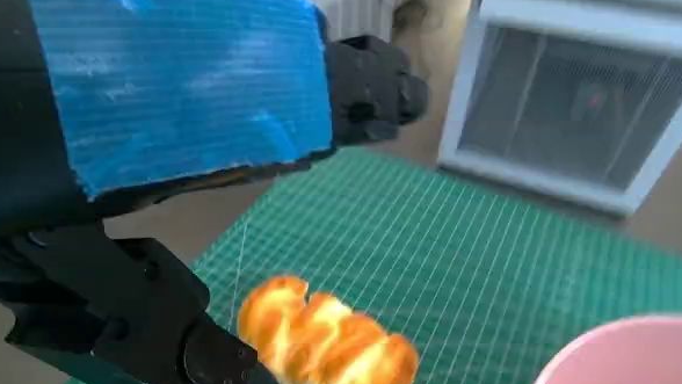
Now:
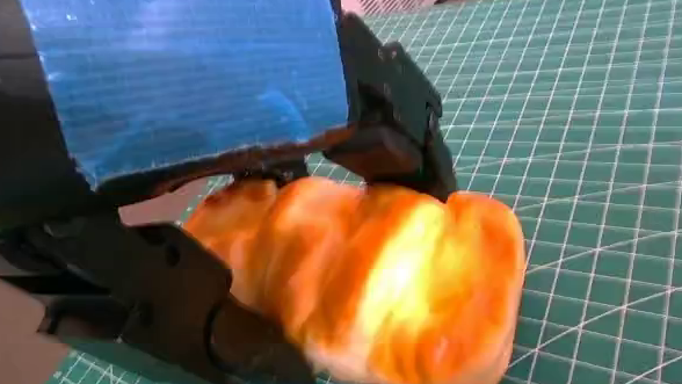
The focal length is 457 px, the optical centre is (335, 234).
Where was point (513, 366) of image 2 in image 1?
out of view
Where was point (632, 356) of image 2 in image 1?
out of view
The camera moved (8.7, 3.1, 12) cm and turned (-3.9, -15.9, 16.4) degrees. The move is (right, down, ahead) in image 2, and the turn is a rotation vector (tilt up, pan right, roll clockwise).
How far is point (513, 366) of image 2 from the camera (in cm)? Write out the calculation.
Match in image 1: out of view, so can't triangulate
Depth ≈ 12.8 cm
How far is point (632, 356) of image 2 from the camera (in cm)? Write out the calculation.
Match in image 1: out of view, so can't triangulate
Depth ≈ 11.8 cm
